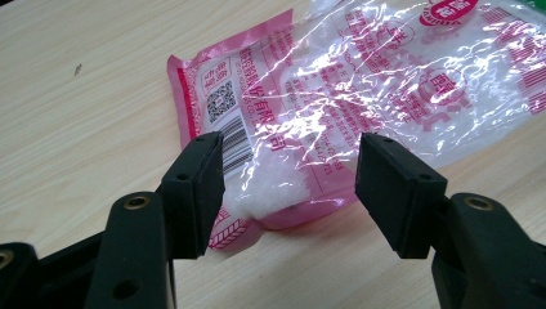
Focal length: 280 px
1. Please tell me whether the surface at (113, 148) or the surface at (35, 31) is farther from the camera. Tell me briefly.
It would be the surface at (35, 31).
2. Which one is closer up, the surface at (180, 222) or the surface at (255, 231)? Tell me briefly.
The surface at (180, 222) is closer.
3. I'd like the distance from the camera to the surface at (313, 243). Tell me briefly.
It's about 145 millimetres away.
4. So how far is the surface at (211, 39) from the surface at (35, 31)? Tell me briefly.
Best guess: 226 millimetres.
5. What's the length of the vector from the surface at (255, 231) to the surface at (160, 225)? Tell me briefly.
91 millimetres or so.
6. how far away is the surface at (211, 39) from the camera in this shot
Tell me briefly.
The camera is 247 millimetres from the surface at (211, 39).
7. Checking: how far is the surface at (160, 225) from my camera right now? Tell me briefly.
It's about 62 millimetres away.
